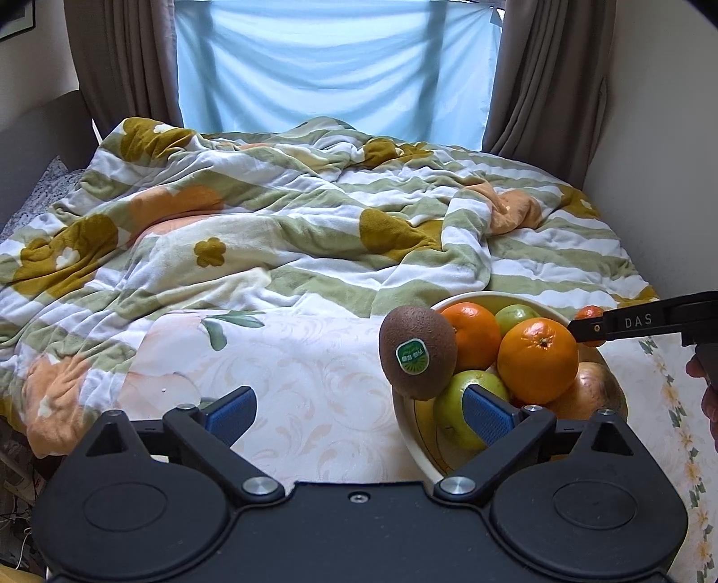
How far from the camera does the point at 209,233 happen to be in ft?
1.95

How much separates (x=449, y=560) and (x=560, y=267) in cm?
77.2

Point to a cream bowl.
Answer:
(467, 299)

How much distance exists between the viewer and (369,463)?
0.701 ft

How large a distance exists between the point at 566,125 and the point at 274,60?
3.857 feet

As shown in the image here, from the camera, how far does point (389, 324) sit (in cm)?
20.7

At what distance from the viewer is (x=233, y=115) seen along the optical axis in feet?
3.82

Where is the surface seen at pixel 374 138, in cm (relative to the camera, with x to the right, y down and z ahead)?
(5.0, -59.3, 102.5)

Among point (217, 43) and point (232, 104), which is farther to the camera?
point (232, 104)

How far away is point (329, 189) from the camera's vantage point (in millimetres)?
709

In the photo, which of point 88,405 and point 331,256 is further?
point 331,256

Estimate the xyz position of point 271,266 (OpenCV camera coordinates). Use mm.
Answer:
(-165, -89, 609)

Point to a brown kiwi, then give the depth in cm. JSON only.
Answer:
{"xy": [418, 351], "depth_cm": 19.1}

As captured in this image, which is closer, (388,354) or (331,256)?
(388,354)

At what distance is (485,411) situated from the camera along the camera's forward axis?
11.7 cm

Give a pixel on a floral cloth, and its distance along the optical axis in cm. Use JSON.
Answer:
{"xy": [287, 372], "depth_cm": 25.9}

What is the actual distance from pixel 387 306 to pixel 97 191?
845 mm

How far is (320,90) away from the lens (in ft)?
3.64

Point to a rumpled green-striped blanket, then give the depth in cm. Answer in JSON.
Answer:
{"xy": [292, 224], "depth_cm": 62.8}

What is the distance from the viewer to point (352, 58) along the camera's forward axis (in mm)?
1012

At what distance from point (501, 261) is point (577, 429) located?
0.65 meters
